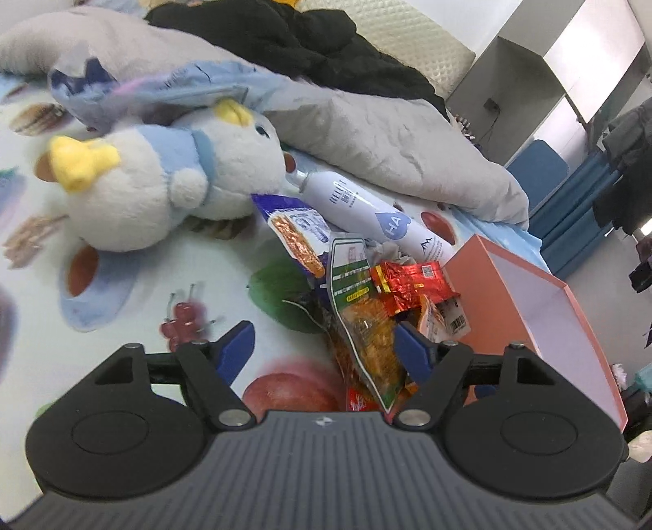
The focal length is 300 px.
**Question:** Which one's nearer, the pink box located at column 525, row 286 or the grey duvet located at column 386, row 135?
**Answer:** pink box

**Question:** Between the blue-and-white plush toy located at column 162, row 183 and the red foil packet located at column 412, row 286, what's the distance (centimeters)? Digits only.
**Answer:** 24.8

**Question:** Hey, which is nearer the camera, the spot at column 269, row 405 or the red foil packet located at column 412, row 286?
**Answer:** spot at column 269, row 405

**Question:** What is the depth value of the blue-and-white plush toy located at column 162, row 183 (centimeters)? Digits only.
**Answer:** 18.6

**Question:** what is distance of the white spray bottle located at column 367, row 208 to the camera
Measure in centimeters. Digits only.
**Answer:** 36.7

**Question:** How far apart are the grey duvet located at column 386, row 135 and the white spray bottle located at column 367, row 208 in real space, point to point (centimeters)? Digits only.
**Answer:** 27.3

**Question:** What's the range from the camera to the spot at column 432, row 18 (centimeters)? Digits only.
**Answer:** 136.2

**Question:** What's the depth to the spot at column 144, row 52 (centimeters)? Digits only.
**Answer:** 32.3

